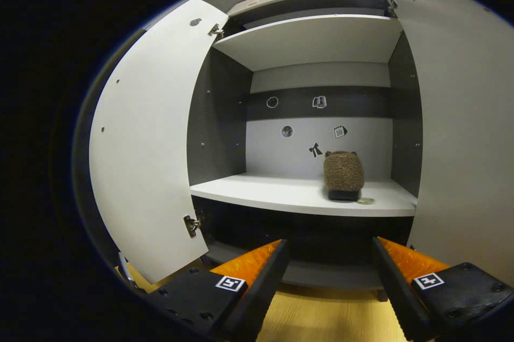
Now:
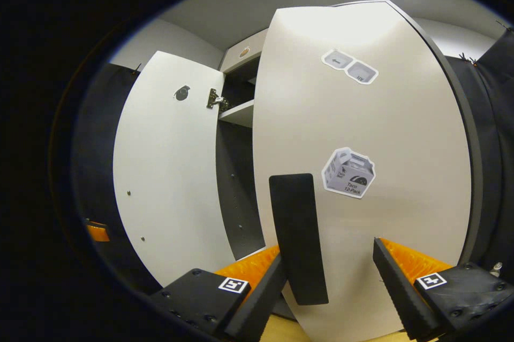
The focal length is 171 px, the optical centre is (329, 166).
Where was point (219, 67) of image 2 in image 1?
[227, 11]
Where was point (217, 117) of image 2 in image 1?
[211, 43]
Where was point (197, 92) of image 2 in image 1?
[205, 24]
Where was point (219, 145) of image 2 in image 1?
[206, 66]
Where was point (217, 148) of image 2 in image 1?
[203, 68]
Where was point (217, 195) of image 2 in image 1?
[190, 107]
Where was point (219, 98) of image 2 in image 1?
[219, 30]
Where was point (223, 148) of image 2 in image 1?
[208, 70]
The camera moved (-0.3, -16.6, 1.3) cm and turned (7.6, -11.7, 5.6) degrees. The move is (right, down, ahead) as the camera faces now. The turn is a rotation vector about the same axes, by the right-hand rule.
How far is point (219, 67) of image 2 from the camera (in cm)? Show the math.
Same point in image 1: (227, 11)
Lens distortion: too large to triangulate
Estimated depth: about 36.0 cm
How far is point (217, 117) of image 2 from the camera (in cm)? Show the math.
Same point in image 1: (211, 43)
Lens distortion: too large to triangulate
Estimated depth: about 35.8 cm
